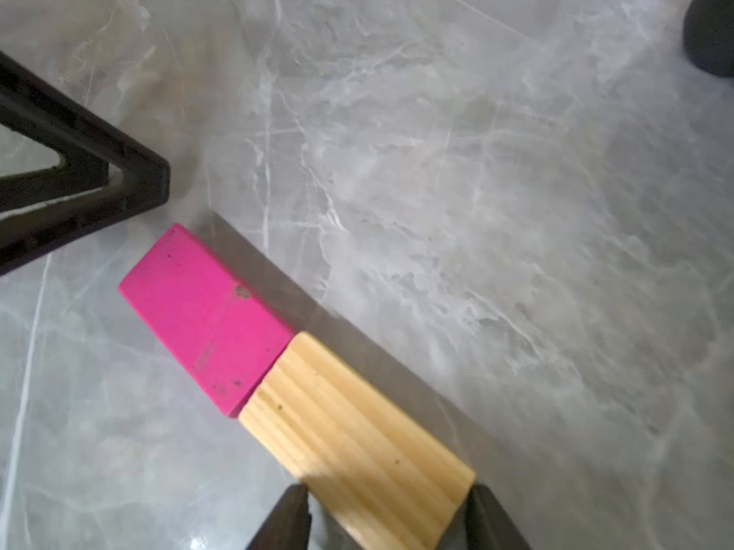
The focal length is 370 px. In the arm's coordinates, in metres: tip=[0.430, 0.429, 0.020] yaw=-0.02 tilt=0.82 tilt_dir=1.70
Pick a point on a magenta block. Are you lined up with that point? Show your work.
Magenta block: at (206, 315)
Going straight down, the gripper lands at: (390, 506)
Error right in the image ≈ -0.055 m
Error up in the image ≈ 0.048 m
Image right, in the arm's axes = (cos(yaw), sin(yaw)) = (cos(-0.02), sin(-0.02)) = (1.000, -0.020)
Image up, in the arm's axes = (-sin(yaw), cos(yaw)) = (0.020, 1.000)
Move = error right × image right + error up × image up = -0.055 × (1.000, -0.020) + 0.048 × (0.020, 1.000) = (-0.054, 0.049) m
Target = tip + move = (0.430, 0.429) + (-0.054, 0.049) = (0.376, 0.478) m
Distance to move = √((-0.054)² + 0.049²) = 0.073 m
Lined up (within 0.02 m)? 0.073 ≥ 0.02, so no
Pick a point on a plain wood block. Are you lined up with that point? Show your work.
Plain wood block: at (359, 446)
Going straight down, the gripper lands at: (390, 506)
Error right in the image ≈ -0.007 m
Error up in the image ≈ 0.014 m
Image right, in the arm's axes = (cos(yaw), sin(yaw)) = (cos(-0.02), sin(-0.02)) = (1.000, -0.020)
Image up, in the arm's axes = (-sin(yaw), cos(yaw)) = (0.020, 1.000)
Move = error right × image right + error up × image up = -0.007 × (1.000, -0.020) + 0.014 × (0.020, 1.000) = (-0.007, 0.014) m
Target = tip + move = (0.430, 0.429) + (-0.007, 0.014) = (0.423, 0.443) m
Distance to move = √((-0.007)² + 0.014²) = 0.016 m
Lined up (within 0.02 m)? 0.016 < 0.02, so yes
